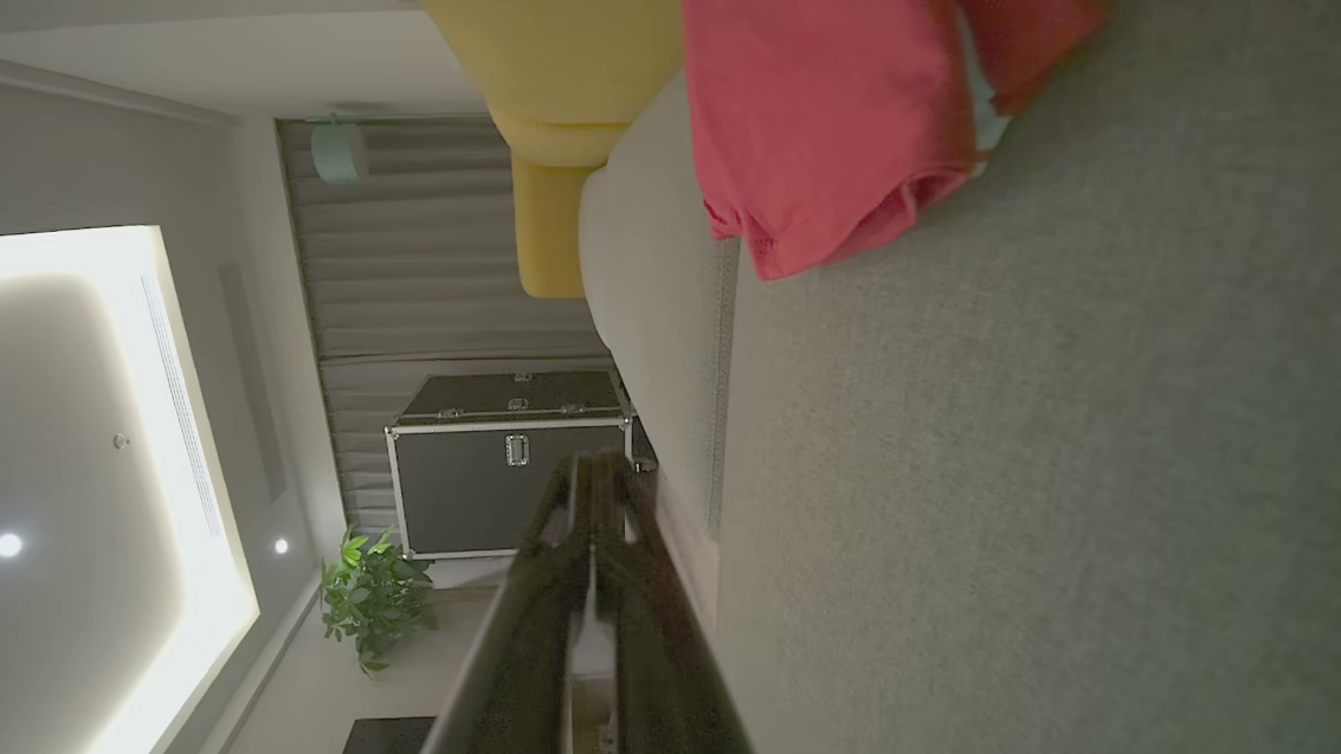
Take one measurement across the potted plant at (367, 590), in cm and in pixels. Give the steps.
Actual span ≈ 61.4 cm
Edges: (337, 562), (413, 632)
Span in the image = √((413 − 337)² + (632 − 562)²) = 103 px
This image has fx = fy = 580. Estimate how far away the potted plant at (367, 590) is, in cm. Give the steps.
Depth = focal length × actual span ÷ span in the image = 580 × 61.4 ÷ 103 = 345.7 cm
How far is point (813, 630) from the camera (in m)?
0.252
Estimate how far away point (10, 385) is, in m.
2.081
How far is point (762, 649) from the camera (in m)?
0.318
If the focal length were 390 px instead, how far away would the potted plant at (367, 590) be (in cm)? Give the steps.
Depth = focal length × actual span ÷ span in the image = 390 × 61.4 ÷ 103 = 232.5 cm
